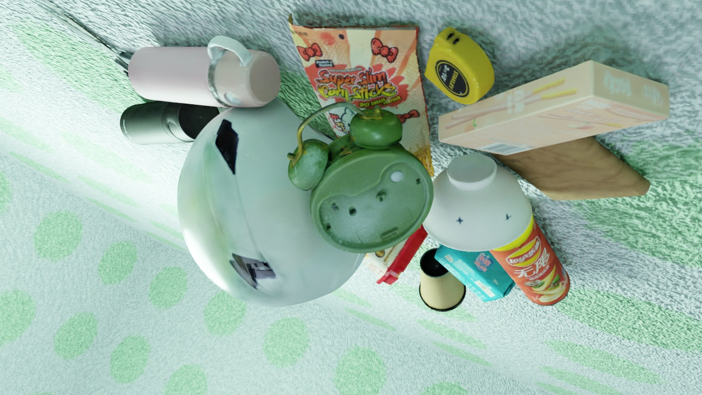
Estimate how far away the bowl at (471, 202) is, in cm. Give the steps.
Opposite edges: (426, 217), (532, 217)
Actual size across the line of sight: about 11.3 cm
Size in pixels = 532 - 426 = 106 px
Focal length: about 500 px
Distance from the camera = focal length * actual size / size in pixels = 500 * 11.3 / 106 = 53.3 cm
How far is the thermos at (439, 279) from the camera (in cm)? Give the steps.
Opposite edges: (436, 248), (436, 310)
Actual size across the line of sight: about 11.9 cm
Size in pixels = 310 - 248 = 62 px
Distance from the camera = focal length * actual size / size in pixels = 500 * 11.9 / 62 = 96.0 cm
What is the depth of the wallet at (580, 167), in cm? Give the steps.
Opposite edges: (494, 154), (649, 186)
Actual size across the line of sight: about 15.6 cm
Size in pixels = sqrt((649 - 494)^2 + (186 - 154)^2) = 158 px
Distance from the camera = focal length * actual size / size in pixels = 500 * 15.6 / 158 = 49.4 cm
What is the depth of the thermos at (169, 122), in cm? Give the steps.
Opposite edges: (121, 115), (218, 114)
Actual size across the line of sight: about 14.4 cm
Size in pixels = sqrt((218 - 121)^2 + (115 - 114)^2) = 97 px
Distance from the camera = focal length * actual size / size in pixels = 500 * 14.4 / 97 = 74.2 cm
